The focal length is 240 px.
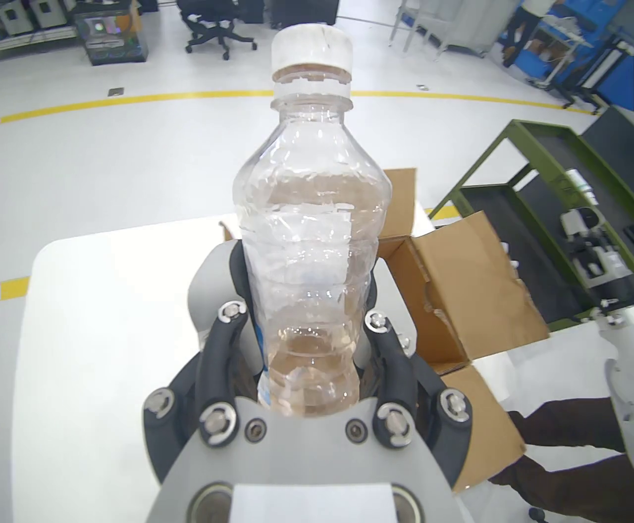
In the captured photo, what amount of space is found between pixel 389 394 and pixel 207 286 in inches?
2.96

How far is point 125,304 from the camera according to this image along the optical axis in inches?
18.34

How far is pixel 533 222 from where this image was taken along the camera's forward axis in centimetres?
102.7

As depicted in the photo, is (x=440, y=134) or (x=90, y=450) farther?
(x=440, y=134)

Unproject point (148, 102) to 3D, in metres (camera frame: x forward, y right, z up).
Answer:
(1.683, -1.201, 1.214)

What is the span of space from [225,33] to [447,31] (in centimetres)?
270.1

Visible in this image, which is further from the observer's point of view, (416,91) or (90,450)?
(416,91)

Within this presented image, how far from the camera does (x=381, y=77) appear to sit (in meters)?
2.390

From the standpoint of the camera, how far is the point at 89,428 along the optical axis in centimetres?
36.5

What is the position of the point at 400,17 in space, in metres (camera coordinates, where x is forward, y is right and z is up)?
(2.596, 1.092, 2.944)

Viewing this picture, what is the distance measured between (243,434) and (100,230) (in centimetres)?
156.4

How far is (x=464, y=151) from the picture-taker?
2.021 metres

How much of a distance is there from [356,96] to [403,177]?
88.23 inches

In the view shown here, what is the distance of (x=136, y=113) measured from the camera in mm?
1611

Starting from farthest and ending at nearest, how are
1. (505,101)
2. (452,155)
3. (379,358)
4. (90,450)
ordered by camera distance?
1. (505,101)
2. (452,155)
3. (90,450)
4. (379,358)

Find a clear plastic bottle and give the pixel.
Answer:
(309, 223)

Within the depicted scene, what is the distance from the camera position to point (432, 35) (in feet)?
10.439

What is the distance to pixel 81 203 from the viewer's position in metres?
1.230
